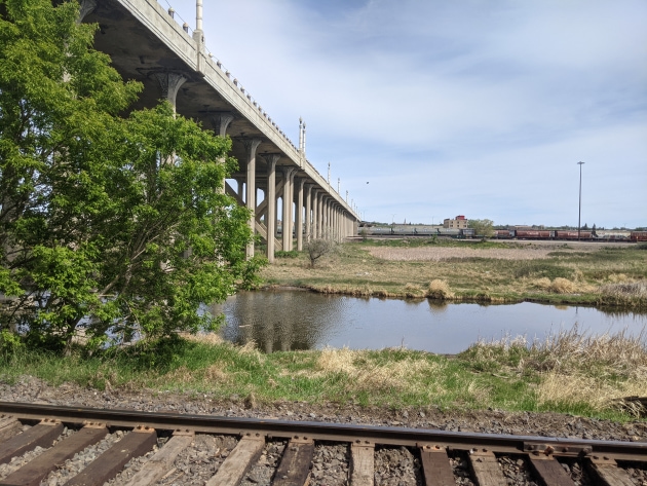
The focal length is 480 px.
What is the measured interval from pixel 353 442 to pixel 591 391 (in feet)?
16.7

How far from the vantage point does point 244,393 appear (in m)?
7.26

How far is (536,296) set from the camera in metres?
31.8

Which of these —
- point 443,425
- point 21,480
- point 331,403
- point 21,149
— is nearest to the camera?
point 21,480

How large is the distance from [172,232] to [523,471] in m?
7.53

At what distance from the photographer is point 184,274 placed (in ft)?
31.4

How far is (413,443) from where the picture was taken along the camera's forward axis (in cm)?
501

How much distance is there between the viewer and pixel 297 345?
1716 centimetres

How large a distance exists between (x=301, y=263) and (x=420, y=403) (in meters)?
43.2

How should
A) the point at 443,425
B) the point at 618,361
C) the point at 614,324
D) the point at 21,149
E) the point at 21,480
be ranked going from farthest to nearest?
the point at 614,324 → the point at 618,361 → the point at 21,149 → the point at 443,425 → the point at 21,480

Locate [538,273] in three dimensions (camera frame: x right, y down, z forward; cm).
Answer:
(1888, 270, 4178)

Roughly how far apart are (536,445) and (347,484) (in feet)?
6.73

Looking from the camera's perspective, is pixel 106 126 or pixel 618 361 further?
pixel 618 361

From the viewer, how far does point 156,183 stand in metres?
9.38

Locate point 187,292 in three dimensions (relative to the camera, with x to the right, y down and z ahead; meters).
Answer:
(-2.49, 0.90, 8.70)

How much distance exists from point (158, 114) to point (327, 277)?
1151 inches

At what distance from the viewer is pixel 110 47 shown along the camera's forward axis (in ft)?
76.1

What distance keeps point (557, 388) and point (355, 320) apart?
1499cm

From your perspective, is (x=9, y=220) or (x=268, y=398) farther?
(x=9, y=220)

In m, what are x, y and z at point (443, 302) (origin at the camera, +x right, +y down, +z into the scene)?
(7.49, 3.73, 29.80)

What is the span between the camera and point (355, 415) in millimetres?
6438

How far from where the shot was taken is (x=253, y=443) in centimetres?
498

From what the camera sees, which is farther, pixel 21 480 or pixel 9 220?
pixel 9 220
